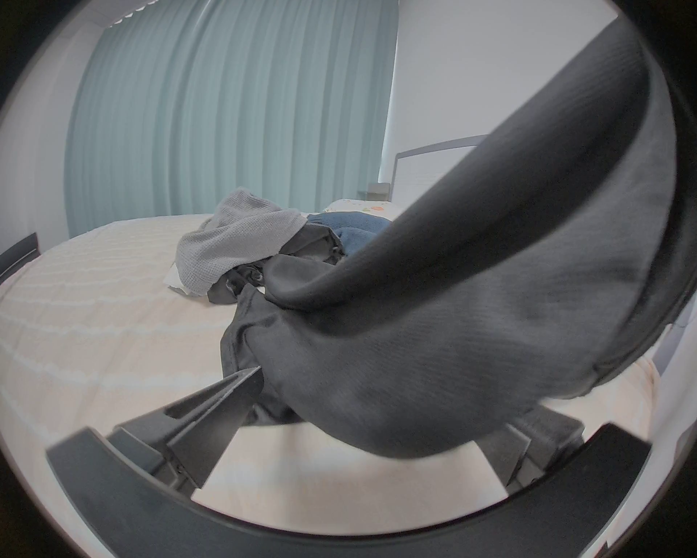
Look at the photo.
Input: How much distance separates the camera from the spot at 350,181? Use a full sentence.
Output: The distance between the lens and the spot at 350,181 is 145.5 centimetres.
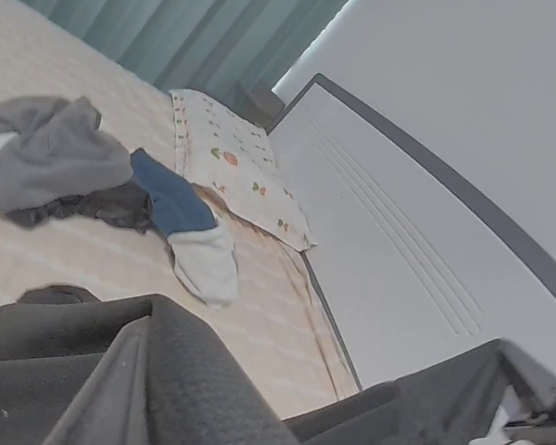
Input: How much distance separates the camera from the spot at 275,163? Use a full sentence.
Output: The distance between the lens and the spot at 275,163 is 130.0 centimetres.
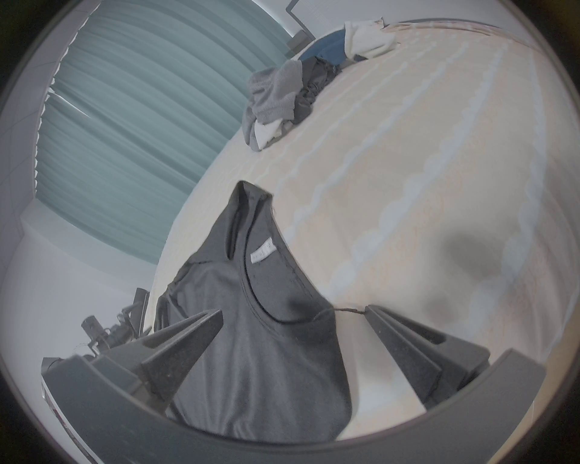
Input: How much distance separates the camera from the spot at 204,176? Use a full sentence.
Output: The distance between the lens and the spot at 204,176 is 108.1 centimetres.
